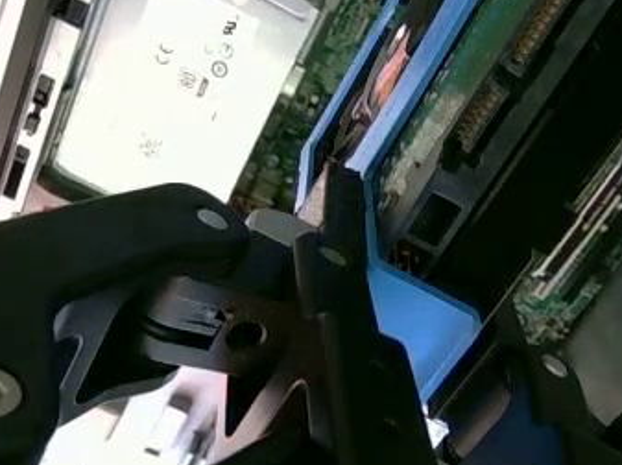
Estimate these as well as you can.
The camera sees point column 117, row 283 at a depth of 9.1 centimetres.
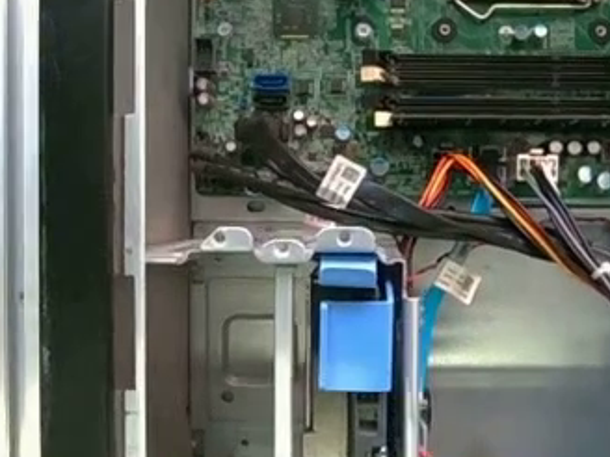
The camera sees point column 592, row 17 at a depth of 34.1 centimetres.
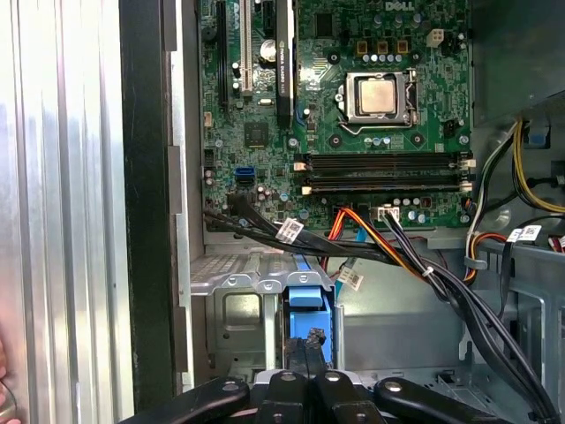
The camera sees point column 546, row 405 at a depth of 21.0 centimetres.
